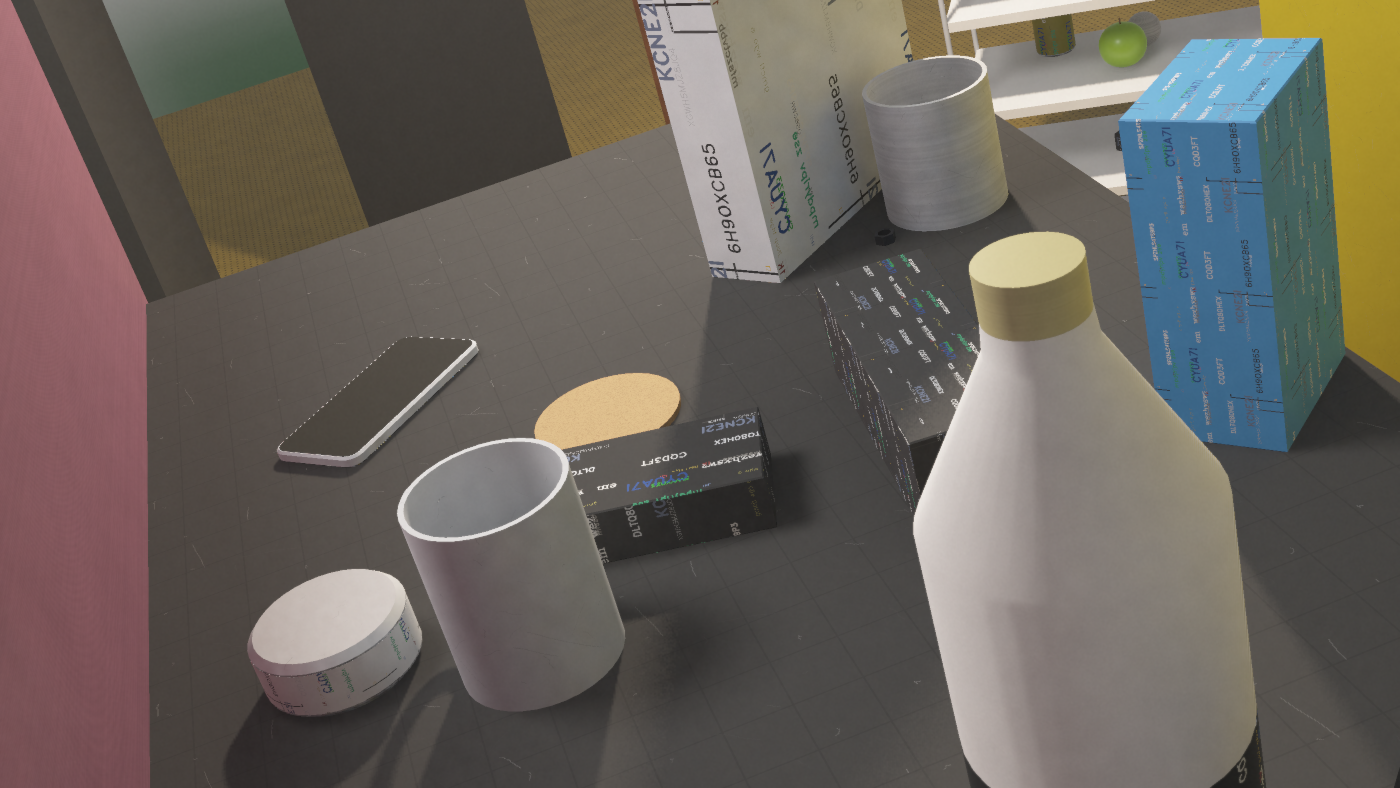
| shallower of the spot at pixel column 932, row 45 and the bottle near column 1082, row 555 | bottle near column 1082, row 555 |
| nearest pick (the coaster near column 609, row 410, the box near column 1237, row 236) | box |
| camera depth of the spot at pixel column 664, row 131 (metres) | 1.48 |
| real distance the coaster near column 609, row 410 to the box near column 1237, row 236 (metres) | 0.41 |
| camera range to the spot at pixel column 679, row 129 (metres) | 1.15 |
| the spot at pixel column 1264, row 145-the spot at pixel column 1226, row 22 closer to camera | spot at pixel column 1264, row 145 |
